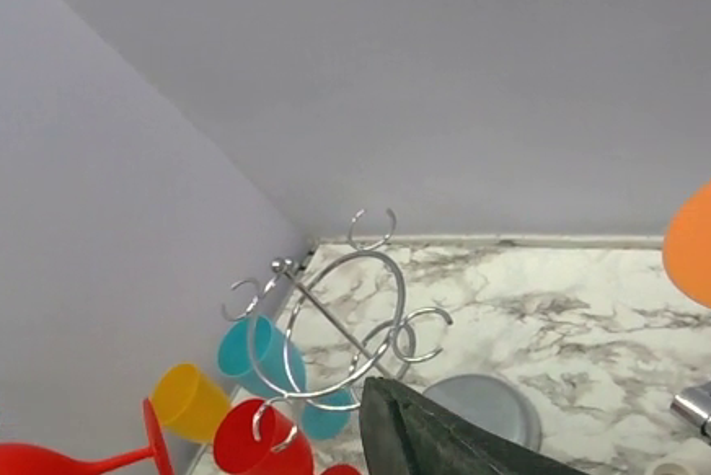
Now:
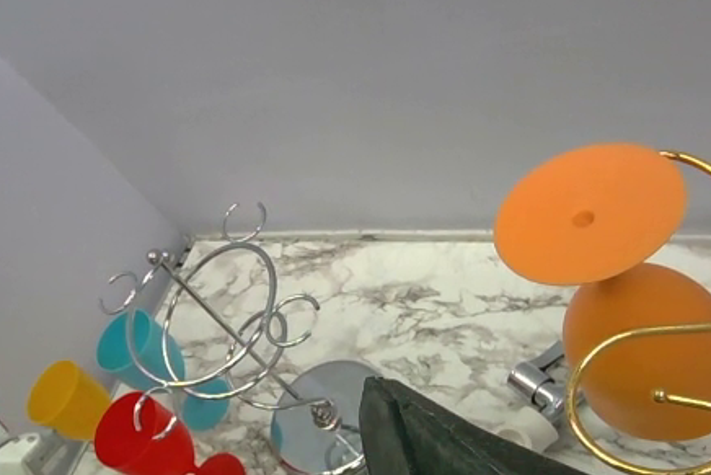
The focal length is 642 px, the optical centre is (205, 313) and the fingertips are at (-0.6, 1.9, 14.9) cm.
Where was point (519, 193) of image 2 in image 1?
[695, 205]
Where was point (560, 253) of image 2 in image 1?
out of view
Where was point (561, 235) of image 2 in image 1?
out of view
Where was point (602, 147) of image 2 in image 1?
out of view
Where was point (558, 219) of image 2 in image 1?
out of view
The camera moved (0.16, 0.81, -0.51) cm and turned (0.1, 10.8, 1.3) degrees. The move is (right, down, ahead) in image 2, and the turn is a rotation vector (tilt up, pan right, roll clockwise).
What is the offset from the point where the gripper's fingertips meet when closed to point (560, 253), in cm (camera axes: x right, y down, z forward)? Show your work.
Same point in image 1: out of view, so can't triangulate
Depth by eye ≈ 27.7 cm
Right of the camera ≈ 15.5 cm
Down from the camera ≈ -2.6 cm
From the fingertips = (right, down, depth) − fingertips = (15.5, -2.6, 27.7) − (-0.6, 1.9, 14.9) = (16.1, -4.5, 12.8) cm
Would the fingertips close on that exact spot? no
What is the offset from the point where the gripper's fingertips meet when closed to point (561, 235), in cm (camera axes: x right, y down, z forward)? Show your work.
Same point in image 1: out of view, so can't triangulate
Depth by eye ≈ 28.1 cm
Right of the camera ≈ 15.8 cm
Down from the camera ≈ -3.4 cm
From the fingertips = (right, down, depth) − fingertips = (15.8, -3.4, 28.1) − (-0.6, 1.9, 14.9) = (16.4, -5.3, 13.2) cm
Would the fingertips close on that exact spot? no
